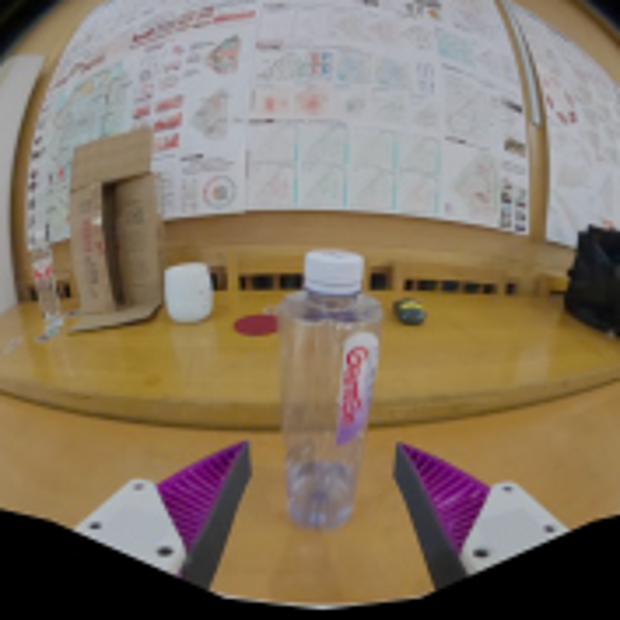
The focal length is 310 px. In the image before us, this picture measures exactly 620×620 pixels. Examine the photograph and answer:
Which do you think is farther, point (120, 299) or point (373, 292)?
point (373, 292)

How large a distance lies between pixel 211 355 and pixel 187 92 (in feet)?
2.28

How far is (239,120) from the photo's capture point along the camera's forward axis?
64.3cm

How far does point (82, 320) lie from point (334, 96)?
2.615 ft

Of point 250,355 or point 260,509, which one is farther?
point 250,355

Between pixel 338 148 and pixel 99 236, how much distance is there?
22.97 inches

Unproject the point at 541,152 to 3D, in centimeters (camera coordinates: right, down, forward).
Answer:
(73.9, -53.8, 67.0)

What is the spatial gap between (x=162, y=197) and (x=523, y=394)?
873mm

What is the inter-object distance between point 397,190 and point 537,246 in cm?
53.4

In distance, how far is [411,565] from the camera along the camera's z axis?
0.583 ft

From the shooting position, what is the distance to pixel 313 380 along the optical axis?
171 millimetres

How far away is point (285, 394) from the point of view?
188 mm

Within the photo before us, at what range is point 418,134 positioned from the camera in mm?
666

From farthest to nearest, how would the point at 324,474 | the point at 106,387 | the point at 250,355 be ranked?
the point at 250,355 → the point at 106,387 → the point at 324,474

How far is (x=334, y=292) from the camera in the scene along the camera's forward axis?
0.533 ft

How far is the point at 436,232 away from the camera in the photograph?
77.4cm

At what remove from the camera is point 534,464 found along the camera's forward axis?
26.3cm

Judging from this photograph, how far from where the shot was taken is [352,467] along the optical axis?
0.20m

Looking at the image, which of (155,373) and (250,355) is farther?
(250,355)

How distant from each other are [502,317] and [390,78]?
67.1 centimetres

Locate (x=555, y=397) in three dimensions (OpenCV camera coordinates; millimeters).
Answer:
(412, 139, 374)

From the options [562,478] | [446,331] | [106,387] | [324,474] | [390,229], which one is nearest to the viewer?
[324,474]

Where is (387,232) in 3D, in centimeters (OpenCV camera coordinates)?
(20.0, -20.5, 77.2)
